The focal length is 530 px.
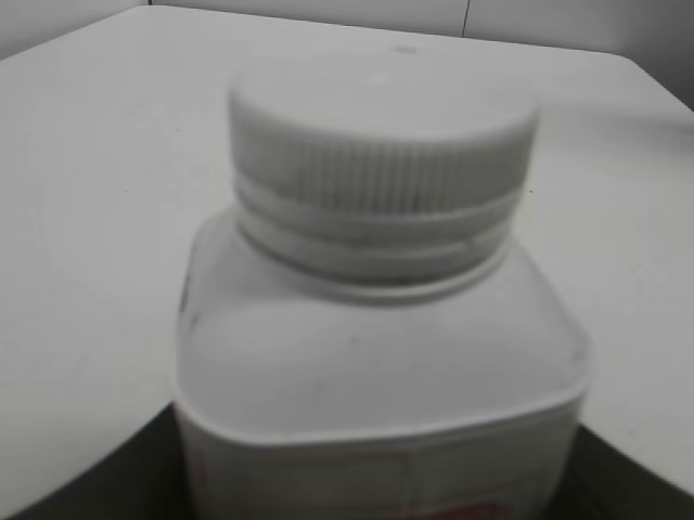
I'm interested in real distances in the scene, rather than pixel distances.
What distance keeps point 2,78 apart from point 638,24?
611 millimetres

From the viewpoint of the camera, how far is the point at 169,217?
26.9cm

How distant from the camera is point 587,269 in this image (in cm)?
25.6

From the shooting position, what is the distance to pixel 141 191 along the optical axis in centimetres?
28.8

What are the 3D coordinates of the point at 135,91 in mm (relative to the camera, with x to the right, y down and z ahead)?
(-162, -115, 411)

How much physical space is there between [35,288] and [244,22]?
0.474 m

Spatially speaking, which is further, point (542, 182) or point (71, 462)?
point (542, 182)

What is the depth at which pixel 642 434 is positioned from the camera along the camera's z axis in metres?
0.179

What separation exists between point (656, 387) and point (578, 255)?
0.083 m

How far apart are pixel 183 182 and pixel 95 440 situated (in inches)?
6.54

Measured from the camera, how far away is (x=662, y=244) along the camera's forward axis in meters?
0.279

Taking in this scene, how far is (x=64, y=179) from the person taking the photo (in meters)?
0.293

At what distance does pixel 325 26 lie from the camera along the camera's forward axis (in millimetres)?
618

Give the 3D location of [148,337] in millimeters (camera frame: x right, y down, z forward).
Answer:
(-74, 35, 199)

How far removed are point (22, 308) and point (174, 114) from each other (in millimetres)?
208

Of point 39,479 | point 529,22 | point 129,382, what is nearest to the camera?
point 39,479

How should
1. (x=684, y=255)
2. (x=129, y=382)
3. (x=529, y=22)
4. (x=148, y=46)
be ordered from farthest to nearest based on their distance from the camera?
(x=529, y=22)
(x=148, y=46)
(x=684, y=255)
(x=129, y=382)

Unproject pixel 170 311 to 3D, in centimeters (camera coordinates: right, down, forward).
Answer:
(-7.0, 2.7, 21.2)

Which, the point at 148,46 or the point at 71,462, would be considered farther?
the point at 148,46

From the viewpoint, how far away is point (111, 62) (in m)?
0.462

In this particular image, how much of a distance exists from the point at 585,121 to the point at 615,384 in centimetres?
27.8

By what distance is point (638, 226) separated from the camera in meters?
0.292
